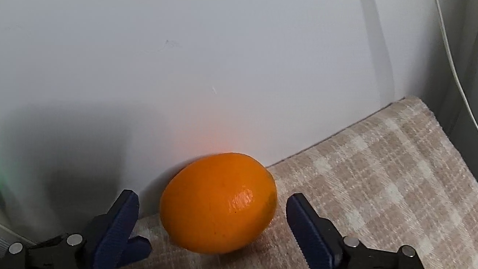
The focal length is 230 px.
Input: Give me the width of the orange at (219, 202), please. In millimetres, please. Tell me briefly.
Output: In reality, the orange at (219, 202) is 63mm wide.
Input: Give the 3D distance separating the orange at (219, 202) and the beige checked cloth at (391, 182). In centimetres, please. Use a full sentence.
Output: The beige checked cloth at (391, 182) lies at a distance from the orange at (219, 202) of about 11.1cm.
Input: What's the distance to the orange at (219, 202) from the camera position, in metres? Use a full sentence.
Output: The orange at (219, 202) has a depth from the camera of 0.102m.
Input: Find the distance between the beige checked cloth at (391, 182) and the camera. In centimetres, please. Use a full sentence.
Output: The distance from the camera to the beige checked cloth at (391, 182) is 10.6cm.
